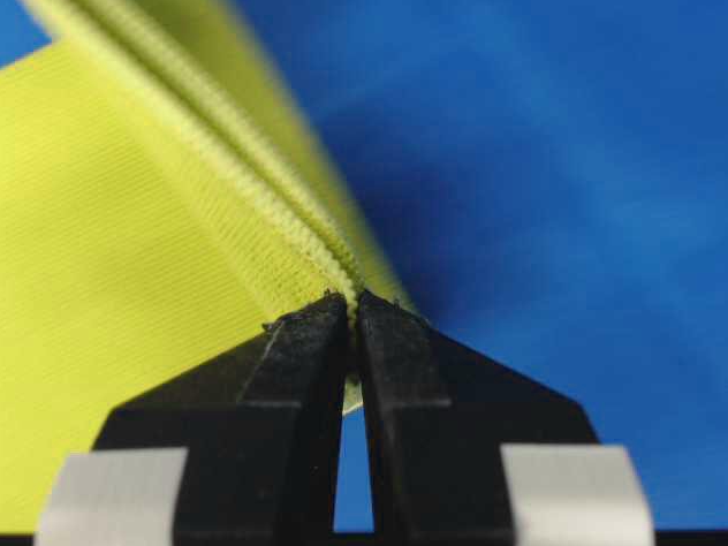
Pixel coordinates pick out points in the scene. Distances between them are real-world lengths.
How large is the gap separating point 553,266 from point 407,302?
50mm

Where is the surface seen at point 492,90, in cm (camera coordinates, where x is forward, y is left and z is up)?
(25.3, -4.3, 6.1)

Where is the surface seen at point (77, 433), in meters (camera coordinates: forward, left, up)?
(0.227, 0.087, -0.049)

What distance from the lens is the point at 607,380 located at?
0.795 ft

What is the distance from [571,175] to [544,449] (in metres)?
0.185

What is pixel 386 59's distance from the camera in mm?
255

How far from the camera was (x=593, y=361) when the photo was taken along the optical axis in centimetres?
24.3

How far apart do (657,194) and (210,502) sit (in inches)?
8.32

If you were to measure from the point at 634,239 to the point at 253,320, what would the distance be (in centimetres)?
12.7

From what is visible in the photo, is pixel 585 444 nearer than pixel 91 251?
Yes

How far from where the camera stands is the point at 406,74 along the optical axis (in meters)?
0.254

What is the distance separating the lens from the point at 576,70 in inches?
9.97

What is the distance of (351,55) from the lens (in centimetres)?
25.5

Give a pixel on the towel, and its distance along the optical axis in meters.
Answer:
(113, 228), 0.231 meters

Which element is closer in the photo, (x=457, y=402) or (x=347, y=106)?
(x=457, y=402)

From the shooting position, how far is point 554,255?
24.7 cm

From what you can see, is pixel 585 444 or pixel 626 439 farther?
pixel 626 439

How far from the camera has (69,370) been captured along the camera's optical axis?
22.9 centimetres
